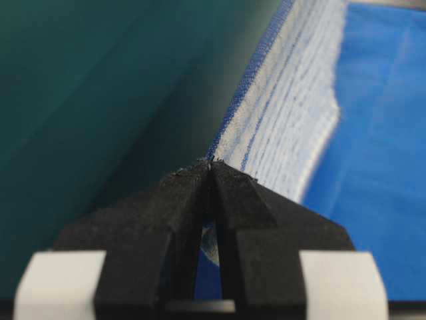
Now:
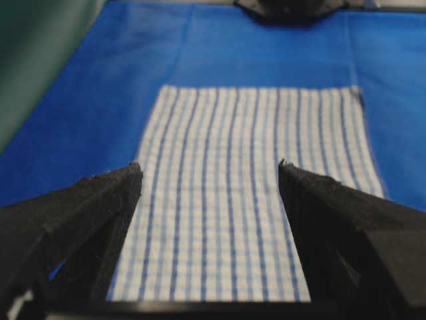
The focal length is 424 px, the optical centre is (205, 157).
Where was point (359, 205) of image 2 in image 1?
on the gripper
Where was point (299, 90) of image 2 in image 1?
out of view
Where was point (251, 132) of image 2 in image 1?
out of view
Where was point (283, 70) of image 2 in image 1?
out of view
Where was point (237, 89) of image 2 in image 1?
out of view
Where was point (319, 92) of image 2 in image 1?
out of view
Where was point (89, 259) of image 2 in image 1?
on the gripper
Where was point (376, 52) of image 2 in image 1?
out of view
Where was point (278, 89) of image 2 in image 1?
out of view
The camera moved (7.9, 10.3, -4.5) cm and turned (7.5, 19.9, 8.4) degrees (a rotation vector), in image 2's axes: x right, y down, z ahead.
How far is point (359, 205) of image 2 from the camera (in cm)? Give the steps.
Match in image 1: it moves with the camera, so can't triangulate
Depth by eye ~ 10.0 cm
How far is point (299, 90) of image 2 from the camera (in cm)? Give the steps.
Match in image 1: out of view, so can't triangulate
Depth by eye ~ 57.4 cm
